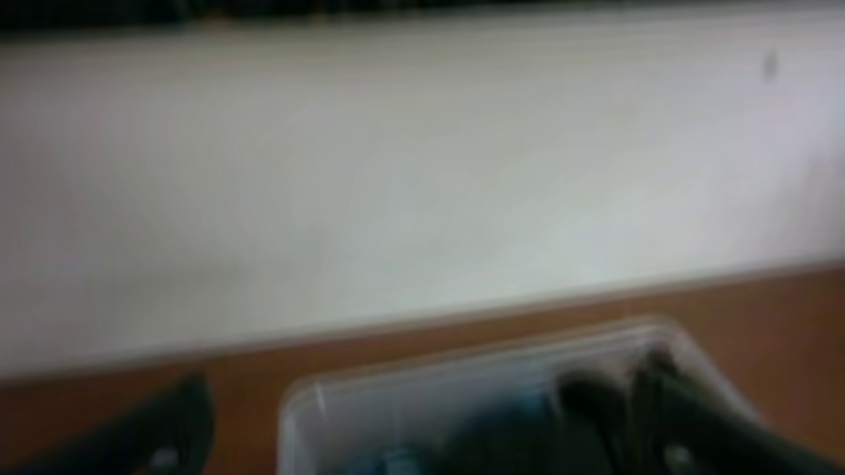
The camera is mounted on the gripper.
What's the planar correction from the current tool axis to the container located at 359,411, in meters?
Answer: left: 0.058 meters, then down: 0.248 meters
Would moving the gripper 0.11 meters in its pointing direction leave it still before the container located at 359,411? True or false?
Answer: true
